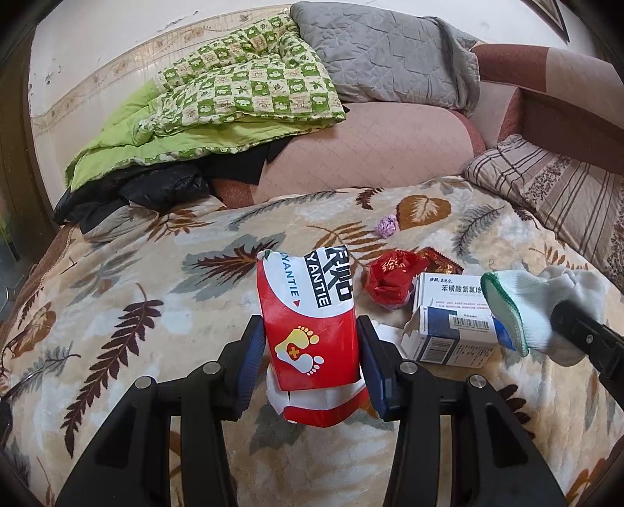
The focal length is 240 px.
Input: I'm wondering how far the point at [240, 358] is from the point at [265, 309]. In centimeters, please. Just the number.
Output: 3.4
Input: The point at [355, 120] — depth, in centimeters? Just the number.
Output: 49.1
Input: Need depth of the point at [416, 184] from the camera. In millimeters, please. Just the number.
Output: 548
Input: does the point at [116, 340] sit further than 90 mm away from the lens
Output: yes
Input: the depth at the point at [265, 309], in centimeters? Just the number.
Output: 11.2
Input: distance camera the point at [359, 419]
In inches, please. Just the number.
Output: 5.8
